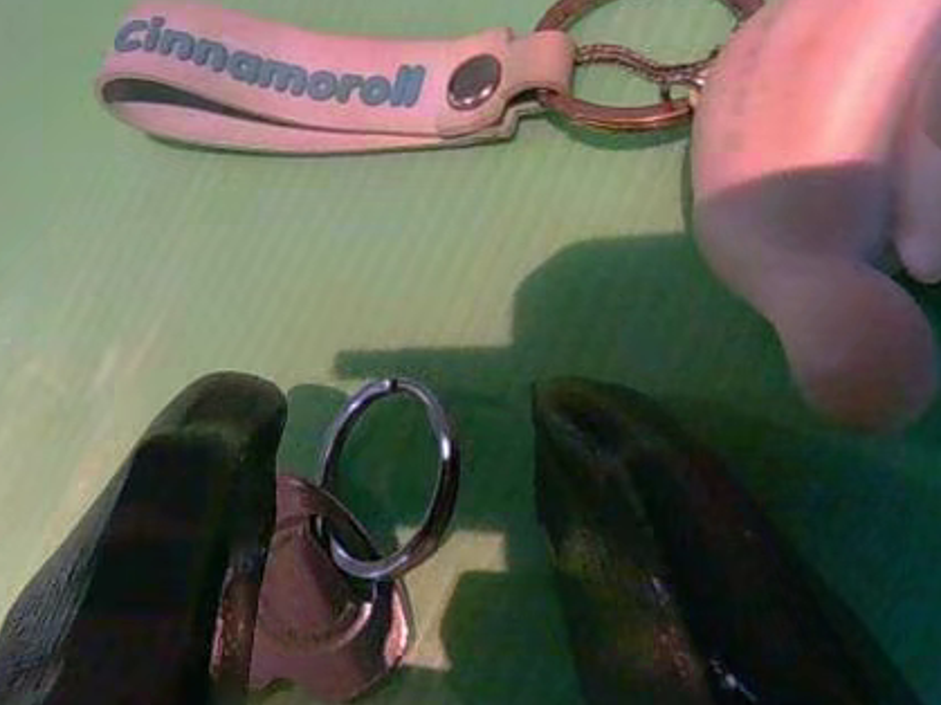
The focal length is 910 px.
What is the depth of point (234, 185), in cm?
14.8
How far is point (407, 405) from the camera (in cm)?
12.0
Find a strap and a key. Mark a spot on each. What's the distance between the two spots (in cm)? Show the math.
Strap: at (192, 72), depth: about 13.6 cm
Key: at (333, 629), depth: about 11.0 cm
Offset across the image: about 7.8 cm
Depth offset = 13.6 - 11.0 = 2.6 cm
Straight-line distance = sqrt(offset across the image^2 + depth offset^2) = sqrt(7.8^2 + 2.6^2) = 8.2 cm
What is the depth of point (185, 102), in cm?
14.7
